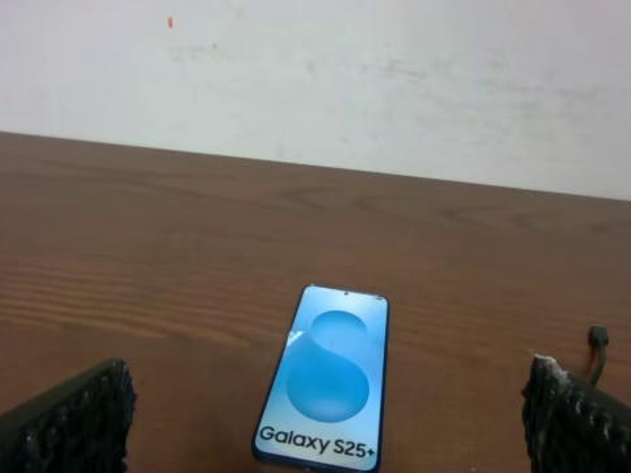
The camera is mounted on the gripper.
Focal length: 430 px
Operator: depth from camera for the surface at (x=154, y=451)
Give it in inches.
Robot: 9.7 in
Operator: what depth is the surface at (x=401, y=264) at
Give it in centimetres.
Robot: 42.1 cm
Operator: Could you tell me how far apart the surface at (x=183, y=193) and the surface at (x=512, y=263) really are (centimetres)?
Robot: 37.5 cm
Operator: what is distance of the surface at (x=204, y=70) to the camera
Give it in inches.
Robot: 21.8 in
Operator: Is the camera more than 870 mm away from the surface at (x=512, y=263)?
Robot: no
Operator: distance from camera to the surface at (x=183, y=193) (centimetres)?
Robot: 50.6 cm
